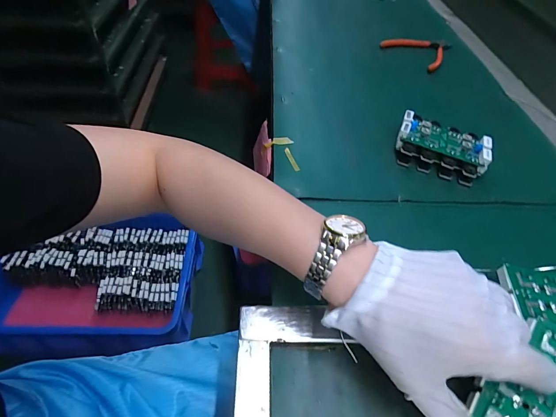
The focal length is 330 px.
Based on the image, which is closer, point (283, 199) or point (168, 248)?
point (283, 199)

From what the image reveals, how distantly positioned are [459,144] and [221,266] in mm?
962

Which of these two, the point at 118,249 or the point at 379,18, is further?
the point at 118,249

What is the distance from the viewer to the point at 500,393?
0.758 ft

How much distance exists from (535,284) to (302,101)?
368mm

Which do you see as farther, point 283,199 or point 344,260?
point 283,199

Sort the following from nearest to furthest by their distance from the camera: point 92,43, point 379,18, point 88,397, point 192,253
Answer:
point 88,397, point 379,18, point 192,253, point 92,43

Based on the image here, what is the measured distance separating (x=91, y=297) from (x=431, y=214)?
1.037 metres

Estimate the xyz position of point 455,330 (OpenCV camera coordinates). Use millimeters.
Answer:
(103, 71, 194)

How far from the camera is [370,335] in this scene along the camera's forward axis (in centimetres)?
21.1

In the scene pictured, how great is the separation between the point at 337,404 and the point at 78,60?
1388 millimetres

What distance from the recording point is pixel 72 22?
1.080 metres

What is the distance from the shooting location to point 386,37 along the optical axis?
0.692m

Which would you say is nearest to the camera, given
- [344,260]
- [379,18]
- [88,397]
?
[344,260]

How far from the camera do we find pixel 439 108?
0.636 m

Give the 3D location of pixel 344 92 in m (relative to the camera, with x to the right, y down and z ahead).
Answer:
(0.120, -0.211, 0.604)

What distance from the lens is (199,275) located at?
122.1 cm

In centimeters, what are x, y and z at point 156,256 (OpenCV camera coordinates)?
(-38.1, 15.2, 103.9)

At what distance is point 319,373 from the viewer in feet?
0.827

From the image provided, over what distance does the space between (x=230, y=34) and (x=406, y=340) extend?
6.833 feet

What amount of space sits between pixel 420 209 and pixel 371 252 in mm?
179

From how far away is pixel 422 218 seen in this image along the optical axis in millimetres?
392

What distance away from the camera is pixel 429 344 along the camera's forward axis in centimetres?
19.9
